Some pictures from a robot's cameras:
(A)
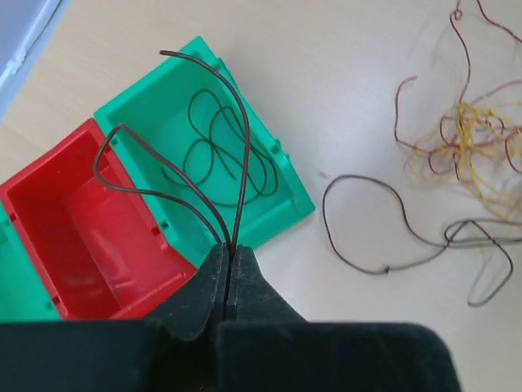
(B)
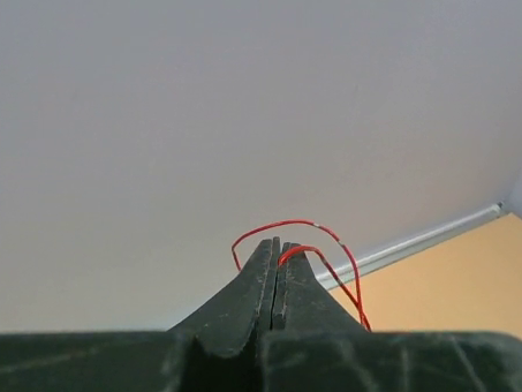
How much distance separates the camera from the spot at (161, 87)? 401 millimeters
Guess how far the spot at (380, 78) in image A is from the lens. 375 millimeters
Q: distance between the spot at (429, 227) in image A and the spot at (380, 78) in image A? 153 millimeters
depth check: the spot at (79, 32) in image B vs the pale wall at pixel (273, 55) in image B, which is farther the pale wall at pixel (273, 55) in image B
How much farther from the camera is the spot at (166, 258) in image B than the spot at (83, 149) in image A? 187 millimeters
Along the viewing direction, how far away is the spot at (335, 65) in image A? 383 millimeters
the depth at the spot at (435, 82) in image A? 366 millimeters
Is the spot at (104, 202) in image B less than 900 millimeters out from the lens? yep
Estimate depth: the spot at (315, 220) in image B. 648 millimeters
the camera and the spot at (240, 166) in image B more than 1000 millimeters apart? nope
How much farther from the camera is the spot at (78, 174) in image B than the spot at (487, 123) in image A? 58 millimeters
